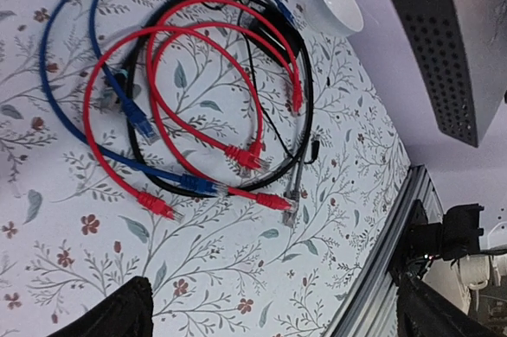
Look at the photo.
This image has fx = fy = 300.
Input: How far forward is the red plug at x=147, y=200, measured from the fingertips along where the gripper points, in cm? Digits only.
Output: 12.5
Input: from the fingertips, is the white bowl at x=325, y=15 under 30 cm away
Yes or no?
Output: No
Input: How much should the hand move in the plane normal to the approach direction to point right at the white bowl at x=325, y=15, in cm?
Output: right: 7.9 and up: 9.1
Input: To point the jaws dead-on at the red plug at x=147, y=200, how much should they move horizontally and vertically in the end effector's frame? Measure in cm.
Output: left: 10.7 and down: 5.1
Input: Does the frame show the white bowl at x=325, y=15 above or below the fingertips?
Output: Above
